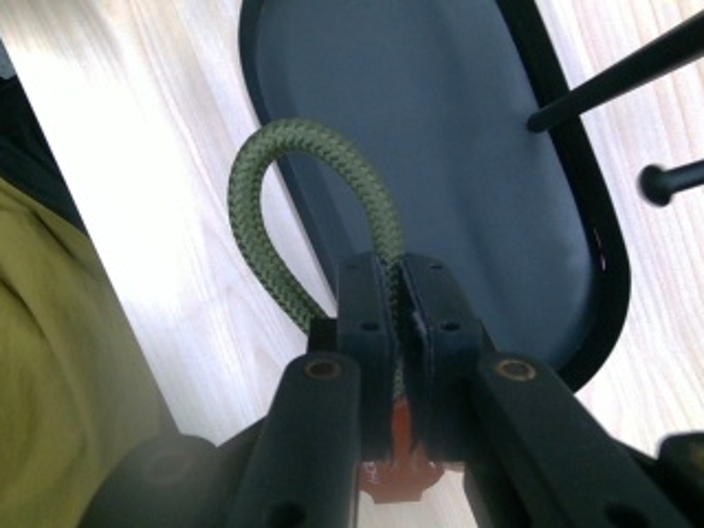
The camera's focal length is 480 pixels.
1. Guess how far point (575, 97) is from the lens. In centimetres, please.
21.2 centimetres
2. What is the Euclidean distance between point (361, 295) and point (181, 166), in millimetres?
232 millimetres
